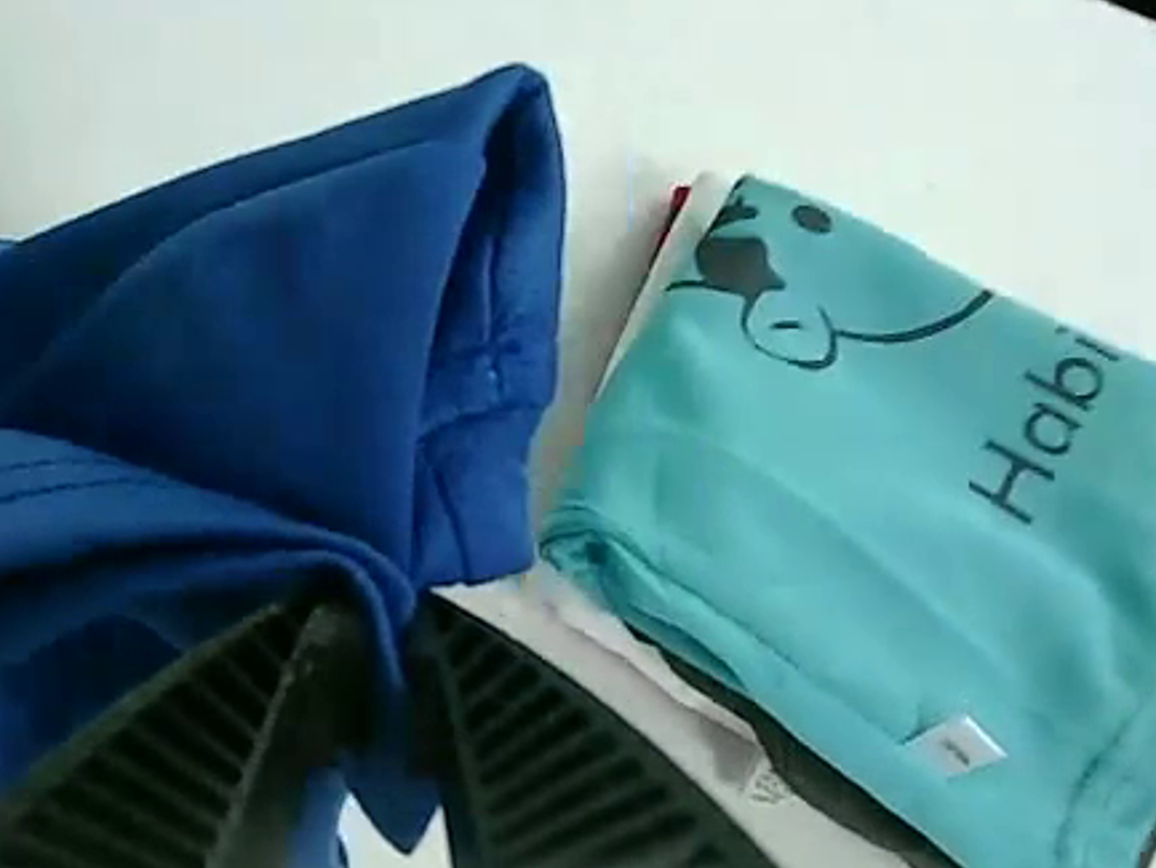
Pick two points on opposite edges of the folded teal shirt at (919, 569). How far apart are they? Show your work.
Real size ~ 14.1 cm
Edge pixels: (807, 800), (1045, 312)
Apparent size = sqrt((1045 - 807)**2 + (800 - 312)**2) = 543 px
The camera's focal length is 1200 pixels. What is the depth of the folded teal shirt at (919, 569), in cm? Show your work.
Distance = focal length * real size / apparent size = 1200 * 14.1 / 543 = 31.2 cm
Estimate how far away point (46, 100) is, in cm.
35.2
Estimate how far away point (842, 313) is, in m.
0.32
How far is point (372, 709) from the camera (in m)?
0.14
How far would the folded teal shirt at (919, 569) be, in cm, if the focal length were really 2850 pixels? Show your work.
Distance = focal length * real size / apparent size = 2850 * 14.1 / 543 = 74.0 cm
